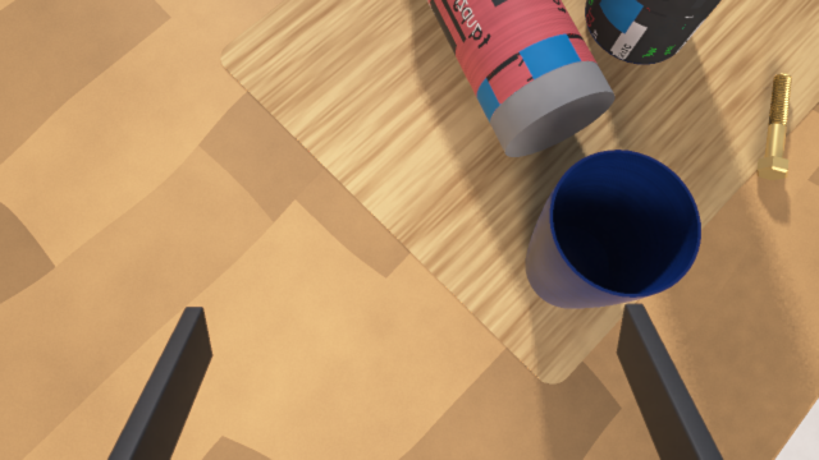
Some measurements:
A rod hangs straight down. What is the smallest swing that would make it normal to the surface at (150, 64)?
0°.
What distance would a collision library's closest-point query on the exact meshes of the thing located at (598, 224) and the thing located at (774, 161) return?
8.2 centimeters.
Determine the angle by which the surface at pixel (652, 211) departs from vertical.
5°.
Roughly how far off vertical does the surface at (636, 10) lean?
0°.
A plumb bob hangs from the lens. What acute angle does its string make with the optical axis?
16°.
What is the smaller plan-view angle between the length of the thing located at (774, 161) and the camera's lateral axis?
76°.
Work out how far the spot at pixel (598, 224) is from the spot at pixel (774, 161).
9.1 centimeters.
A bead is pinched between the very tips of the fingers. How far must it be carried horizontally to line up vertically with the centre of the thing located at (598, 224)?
8.8 centimeters.
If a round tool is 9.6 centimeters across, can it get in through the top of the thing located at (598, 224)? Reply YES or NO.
NO.
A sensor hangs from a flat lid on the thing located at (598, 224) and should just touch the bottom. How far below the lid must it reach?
6.8 centimeters.
